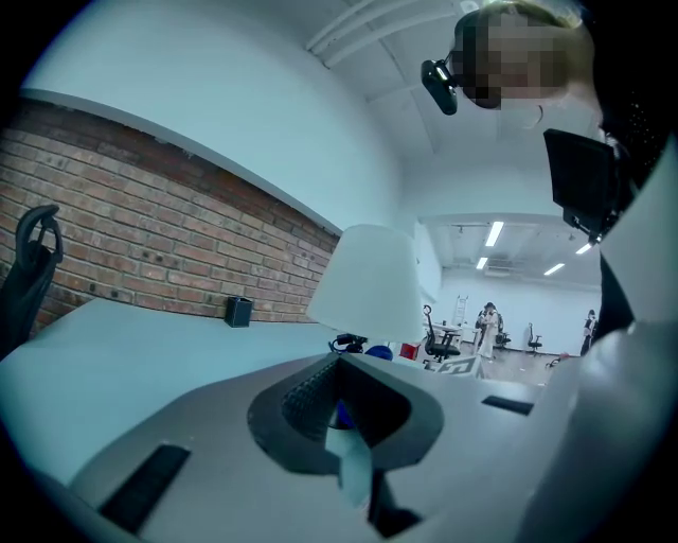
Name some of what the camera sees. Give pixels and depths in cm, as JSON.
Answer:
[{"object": "shade", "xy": [364, 280], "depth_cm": 22.0}]

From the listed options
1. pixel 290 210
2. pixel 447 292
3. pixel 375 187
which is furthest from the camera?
pixel 447 292

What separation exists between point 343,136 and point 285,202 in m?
0.801

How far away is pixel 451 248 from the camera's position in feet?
14.049

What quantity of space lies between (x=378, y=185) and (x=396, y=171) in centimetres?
72.7

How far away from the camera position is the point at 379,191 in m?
1.513

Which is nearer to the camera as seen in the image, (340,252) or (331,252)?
(340,252)

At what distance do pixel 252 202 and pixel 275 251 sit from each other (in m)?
0.299

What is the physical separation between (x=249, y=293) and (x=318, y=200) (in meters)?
0.655

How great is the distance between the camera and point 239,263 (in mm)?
724

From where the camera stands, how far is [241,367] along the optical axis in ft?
1.174

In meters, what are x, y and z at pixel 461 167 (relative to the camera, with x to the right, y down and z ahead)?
(1.630, -1.414, 1.558)

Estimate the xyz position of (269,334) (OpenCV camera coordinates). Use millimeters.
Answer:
(-309, 276, 672)

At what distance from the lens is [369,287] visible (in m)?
0.215

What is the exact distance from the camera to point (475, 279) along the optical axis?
178.53 inches

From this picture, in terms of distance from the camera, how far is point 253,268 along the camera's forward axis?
782 mm

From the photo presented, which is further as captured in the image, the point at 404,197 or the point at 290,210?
the point at 404,197

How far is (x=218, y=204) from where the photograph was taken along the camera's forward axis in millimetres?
614
